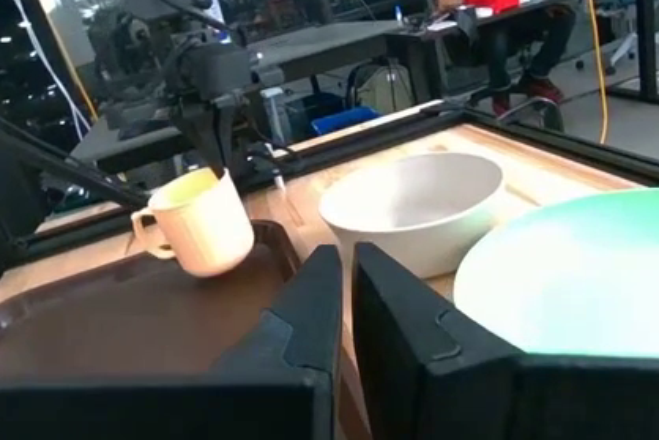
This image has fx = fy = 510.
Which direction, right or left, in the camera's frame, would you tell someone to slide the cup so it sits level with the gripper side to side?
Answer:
right
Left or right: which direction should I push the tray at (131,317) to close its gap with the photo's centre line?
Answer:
right
